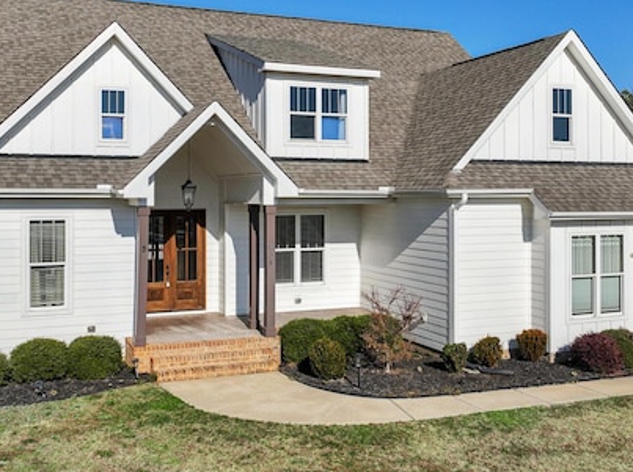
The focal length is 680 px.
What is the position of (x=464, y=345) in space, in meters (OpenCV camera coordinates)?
(2.84, 2.10, 13.39)

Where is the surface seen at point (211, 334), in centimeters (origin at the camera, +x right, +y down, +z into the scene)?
(-211, 197, 1361)

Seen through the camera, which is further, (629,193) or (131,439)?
(629,193)

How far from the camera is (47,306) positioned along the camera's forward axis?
12974mm

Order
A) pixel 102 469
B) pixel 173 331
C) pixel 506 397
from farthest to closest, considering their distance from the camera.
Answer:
pixel 173 331
pixel 506 397
pixel 102 469

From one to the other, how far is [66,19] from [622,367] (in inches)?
617

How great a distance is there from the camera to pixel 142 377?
40.3 ft

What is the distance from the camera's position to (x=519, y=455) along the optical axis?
356 inches

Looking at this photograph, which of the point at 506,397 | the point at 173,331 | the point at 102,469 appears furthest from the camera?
the point at 173,331

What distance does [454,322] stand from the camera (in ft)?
45.3

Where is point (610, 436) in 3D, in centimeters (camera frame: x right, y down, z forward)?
(407, 278, 983)

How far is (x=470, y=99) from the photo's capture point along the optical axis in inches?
634

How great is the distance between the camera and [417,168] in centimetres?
1543

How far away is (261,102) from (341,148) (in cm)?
220

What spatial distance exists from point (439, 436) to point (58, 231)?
8028 mm

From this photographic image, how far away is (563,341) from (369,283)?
4644mm

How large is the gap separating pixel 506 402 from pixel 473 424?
1461 millimetres

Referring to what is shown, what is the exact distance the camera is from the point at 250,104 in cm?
1625

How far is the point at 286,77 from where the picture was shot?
50.2 feet

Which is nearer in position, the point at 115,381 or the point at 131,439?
the point at 131,439

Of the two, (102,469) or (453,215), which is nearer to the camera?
(102,469)

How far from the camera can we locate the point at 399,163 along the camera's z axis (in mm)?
16370

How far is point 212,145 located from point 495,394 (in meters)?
7.63
